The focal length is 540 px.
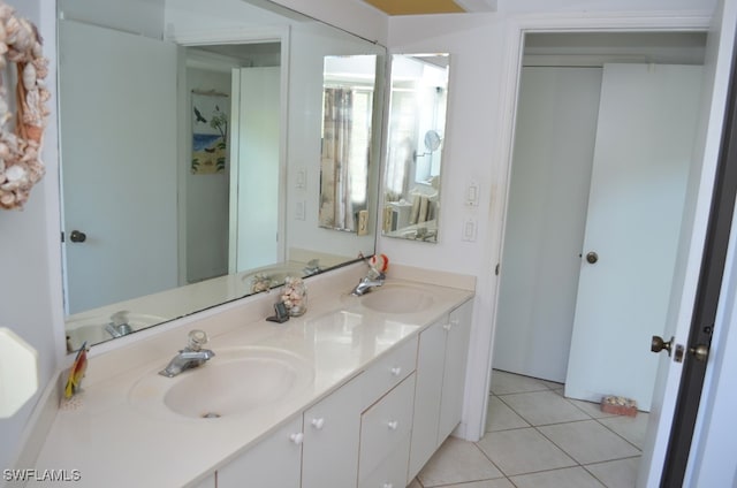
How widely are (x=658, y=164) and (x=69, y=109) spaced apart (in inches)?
117

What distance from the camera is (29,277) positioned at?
3.67 ft

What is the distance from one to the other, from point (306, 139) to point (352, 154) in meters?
0.36

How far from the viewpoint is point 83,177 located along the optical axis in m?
1.44

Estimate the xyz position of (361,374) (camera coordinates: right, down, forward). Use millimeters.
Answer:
(-23, 409, 1691)

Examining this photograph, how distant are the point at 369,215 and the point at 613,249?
1507mm

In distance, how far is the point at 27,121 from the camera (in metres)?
0.88

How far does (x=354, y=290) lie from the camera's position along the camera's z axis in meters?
2.54

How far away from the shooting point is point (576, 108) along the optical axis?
3344mm

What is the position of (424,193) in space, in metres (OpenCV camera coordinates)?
(0.29, -0.26, 2.79)

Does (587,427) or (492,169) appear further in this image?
(587,427)

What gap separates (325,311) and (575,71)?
2.24 metres

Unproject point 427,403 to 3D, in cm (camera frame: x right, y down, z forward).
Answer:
(26, 69, 234)

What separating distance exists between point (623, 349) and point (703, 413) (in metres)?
1.84

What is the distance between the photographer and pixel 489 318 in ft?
8.95

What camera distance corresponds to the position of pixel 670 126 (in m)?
3.05

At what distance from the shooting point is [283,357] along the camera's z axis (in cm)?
171

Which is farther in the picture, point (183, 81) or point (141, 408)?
point (183, 81)

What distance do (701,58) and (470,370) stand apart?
222 cm

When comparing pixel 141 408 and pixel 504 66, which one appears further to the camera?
pixel 504 66

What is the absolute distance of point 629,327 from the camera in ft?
10.7

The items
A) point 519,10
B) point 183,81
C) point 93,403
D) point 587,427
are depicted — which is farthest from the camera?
point 587,427

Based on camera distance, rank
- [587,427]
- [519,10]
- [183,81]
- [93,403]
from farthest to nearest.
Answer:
[587,427] → [519,10] → [183,81] → [93,403]
